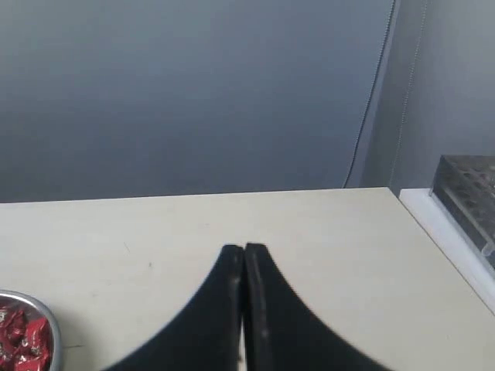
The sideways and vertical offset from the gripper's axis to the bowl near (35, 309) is 23.7 cm to the left and 23.0 cm down.
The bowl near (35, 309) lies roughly 41.7 cm from the fingertips.
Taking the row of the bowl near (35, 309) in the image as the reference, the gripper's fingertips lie above it.
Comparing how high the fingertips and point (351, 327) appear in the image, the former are higher.
